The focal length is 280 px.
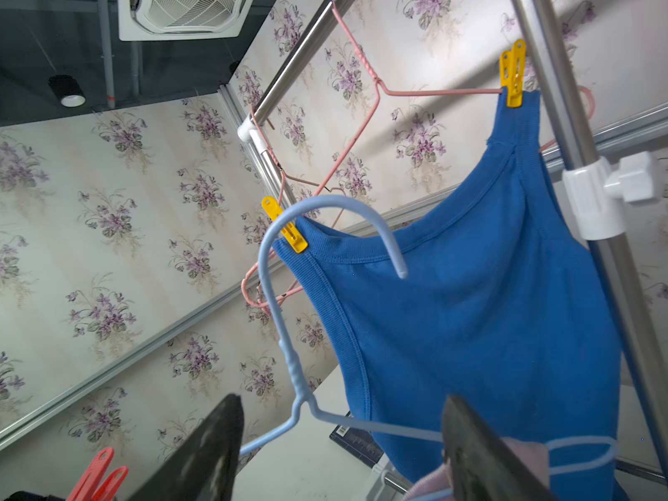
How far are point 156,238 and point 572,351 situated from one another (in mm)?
886

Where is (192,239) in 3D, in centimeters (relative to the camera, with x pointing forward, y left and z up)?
(82.4, 40.9, 2.9)

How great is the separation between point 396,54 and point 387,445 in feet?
2.032

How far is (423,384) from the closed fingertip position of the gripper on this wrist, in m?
0.219

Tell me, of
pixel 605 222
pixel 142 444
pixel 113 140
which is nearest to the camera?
pixel 605 222

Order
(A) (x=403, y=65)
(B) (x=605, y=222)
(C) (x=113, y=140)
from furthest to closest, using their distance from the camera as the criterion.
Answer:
(C) (x=113, y=140)
(A) (x=403, y=65)
(B) (x=605, y=222)

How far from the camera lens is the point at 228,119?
93.3cm

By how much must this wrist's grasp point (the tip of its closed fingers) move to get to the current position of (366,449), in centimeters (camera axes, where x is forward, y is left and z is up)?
(50.1, -6.7, -34.5)

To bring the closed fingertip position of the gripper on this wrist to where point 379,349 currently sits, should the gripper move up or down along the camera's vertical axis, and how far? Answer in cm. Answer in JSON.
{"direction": "down", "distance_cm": 4.0}

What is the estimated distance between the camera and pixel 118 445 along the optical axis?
66.9cm

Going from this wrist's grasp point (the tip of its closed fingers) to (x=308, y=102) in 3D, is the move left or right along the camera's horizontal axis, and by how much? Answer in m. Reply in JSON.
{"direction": "left", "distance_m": 0.069}

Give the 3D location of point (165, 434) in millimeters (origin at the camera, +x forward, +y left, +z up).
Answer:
(723, 427, -435)

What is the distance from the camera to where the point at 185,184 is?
0.832 m

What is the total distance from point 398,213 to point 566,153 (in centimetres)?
44.6

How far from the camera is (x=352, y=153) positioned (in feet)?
2.383

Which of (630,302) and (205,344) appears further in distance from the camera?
(205,344)

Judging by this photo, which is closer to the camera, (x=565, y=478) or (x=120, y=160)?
(x=565, y=478)

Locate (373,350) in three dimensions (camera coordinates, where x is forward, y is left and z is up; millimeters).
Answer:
(273, -39, -91)

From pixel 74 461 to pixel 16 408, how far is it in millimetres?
158

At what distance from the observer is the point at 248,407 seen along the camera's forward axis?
848mm

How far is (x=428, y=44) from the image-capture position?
0.516 m

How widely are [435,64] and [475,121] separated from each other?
125mm

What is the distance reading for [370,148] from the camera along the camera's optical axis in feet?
2.248

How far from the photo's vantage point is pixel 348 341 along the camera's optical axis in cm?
27.1

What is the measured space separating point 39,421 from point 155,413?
20.8cm

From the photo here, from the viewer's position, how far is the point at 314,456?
659 millimetres

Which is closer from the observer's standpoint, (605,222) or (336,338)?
(605,222)
